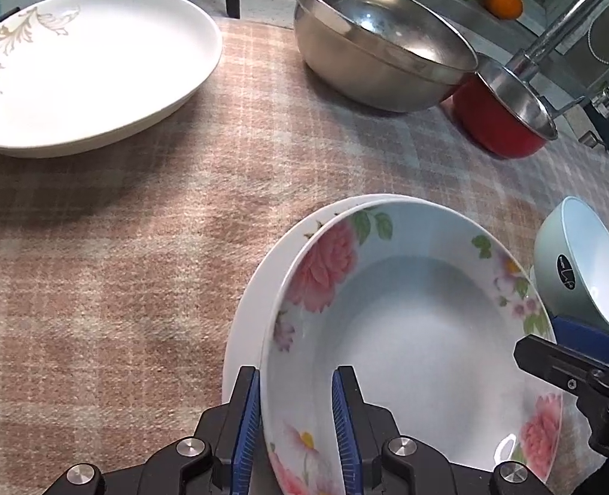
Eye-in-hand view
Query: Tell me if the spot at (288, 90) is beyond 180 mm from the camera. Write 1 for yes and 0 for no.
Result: 1
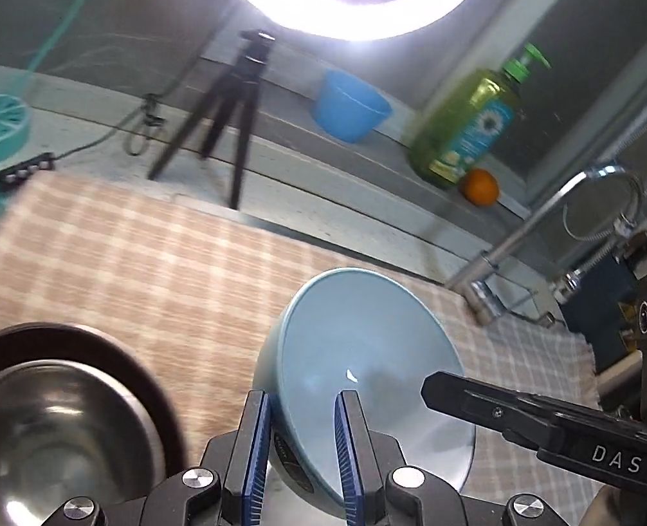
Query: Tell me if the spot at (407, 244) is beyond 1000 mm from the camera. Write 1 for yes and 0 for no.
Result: 0
